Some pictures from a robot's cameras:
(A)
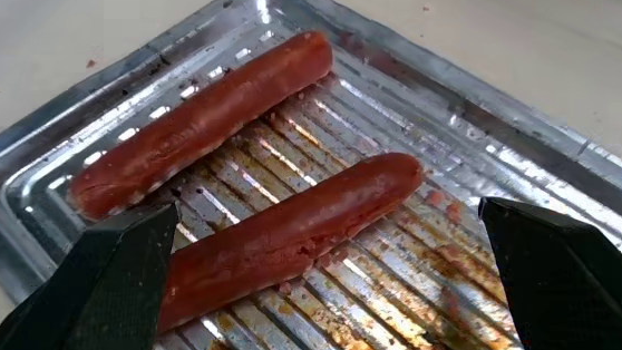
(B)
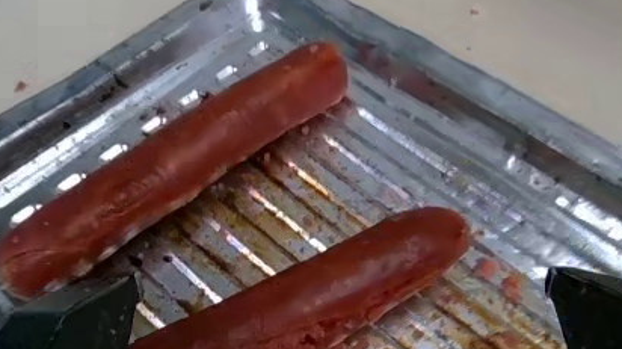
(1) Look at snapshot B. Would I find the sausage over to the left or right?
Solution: Left
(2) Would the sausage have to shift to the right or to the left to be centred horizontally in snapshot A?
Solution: Right
